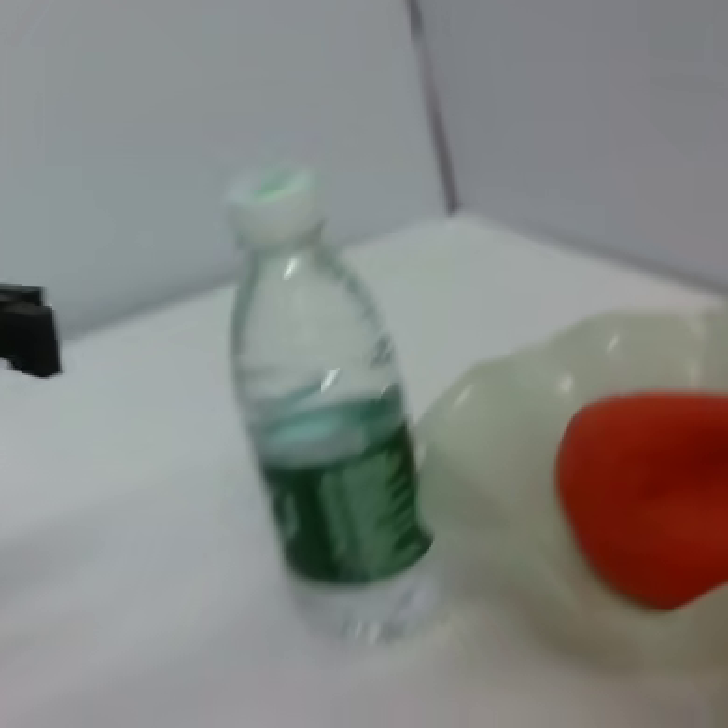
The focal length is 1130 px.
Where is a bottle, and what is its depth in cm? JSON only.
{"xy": [320, 396], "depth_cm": 38.8}
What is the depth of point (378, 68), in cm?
84.9
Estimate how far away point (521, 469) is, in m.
0.464
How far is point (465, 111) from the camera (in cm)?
82.8
